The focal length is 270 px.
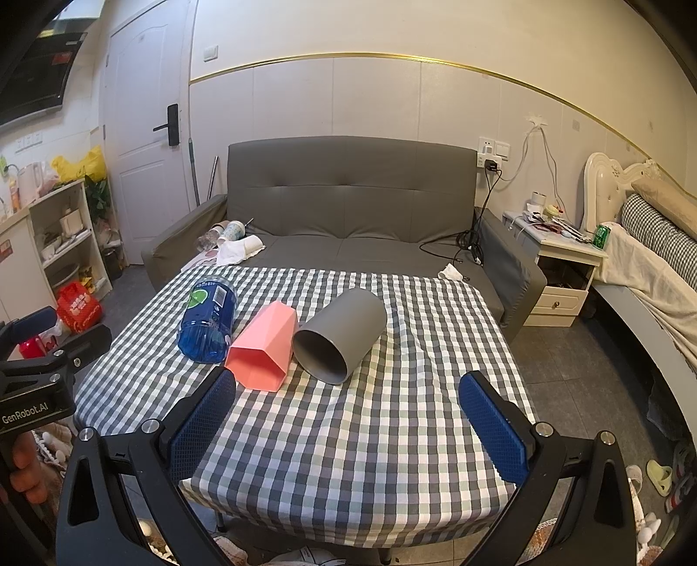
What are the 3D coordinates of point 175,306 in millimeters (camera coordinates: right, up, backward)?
(-288, -22, -382)

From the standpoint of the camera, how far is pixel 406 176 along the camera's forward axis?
41.11 inches

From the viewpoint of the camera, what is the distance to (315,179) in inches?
42.88

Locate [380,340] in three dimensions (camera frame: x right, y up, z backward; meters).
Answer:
(0.040, -0.060, -0.332)

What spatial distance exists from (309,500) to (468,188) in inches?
47.11

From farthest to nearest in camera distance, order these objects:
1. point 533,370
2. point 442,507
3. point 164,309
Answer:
point 533,370
point 164,309
point 442,507

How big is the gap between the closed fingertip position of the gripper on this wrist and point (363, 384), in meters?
0.157

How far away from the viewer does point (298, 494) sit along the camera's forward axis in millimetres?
171

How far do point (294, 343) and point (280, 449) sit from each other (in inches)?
4.40

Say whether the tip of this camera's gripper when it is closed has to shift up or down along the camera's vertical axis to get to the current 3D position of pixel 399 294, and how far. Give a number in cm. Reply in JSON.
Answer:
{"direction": "up", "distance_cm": 3.3}

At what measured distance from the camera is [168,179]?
1231 millimetres

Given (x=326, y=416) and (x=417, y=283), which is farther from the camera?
(x=417, y=283)

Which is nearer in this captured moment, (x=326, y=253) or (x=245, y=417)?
(x=245, y=417)

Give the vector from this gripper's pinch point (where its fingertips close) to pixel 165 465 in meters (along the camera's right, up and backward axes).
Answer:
(-0.052, -0.012, 0.079)

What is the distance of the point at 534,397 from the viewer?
0.775 m

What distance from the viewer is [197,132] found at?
1083mm

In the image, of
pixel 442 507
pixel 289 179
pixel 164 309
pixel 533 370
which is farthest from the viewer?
pixel 289 179

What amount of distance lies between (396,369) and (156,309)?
15.39 inches

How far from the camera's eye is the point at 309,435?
0.222m

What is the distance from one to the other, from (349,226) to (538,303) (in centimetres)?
96.7

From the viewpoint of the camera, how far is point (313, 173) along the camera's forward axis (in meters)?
1.081

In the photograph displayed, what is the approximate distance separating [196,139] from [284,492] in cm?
156.1

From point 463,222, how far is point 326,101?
0.825 m

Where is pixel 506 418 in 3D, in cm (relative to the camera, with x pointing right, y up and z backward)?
(5.0, -4.0, -6.8)

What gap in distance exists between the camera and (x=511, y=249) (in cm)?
79.2

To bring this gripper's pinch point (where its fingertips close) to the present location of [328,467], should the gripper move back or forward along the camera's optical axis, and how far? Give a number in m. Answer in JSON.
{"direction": "forward", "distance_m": 0.066}

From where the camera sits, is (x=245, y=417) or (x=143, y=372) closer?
(x=245, y=417)
